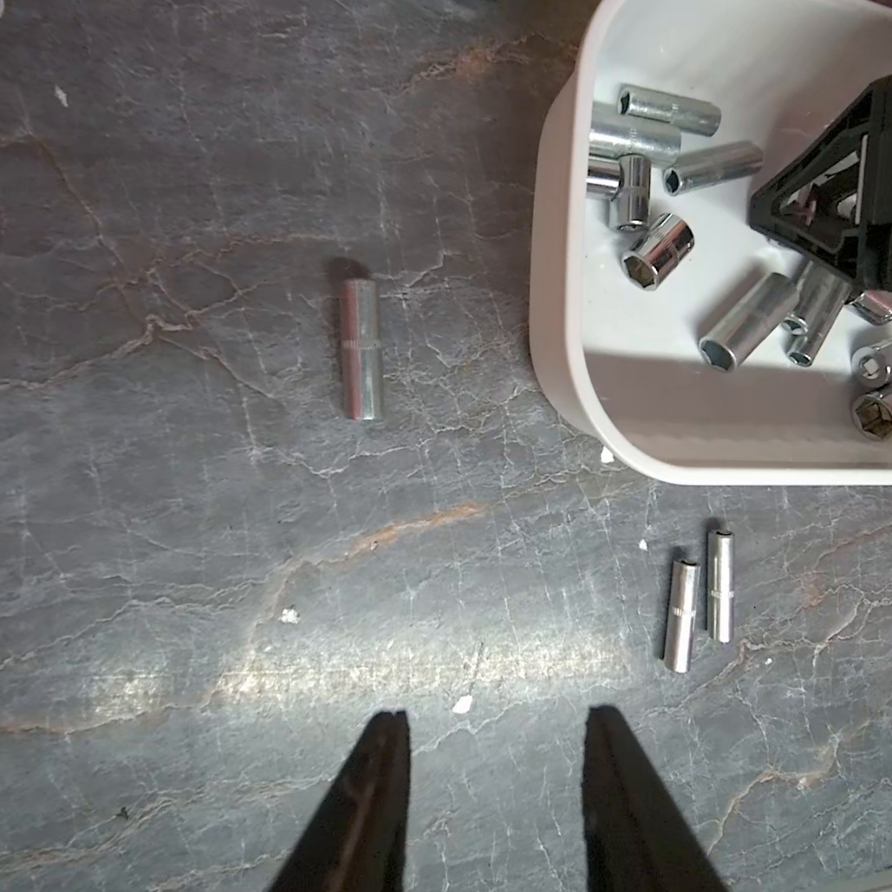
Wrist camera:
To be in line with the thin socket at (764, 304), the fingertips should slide 12 cm right.
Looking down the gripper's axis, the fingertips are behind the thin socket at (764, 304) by 19 cm.
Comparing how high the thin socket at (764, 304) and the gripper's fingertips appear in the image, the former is higher.
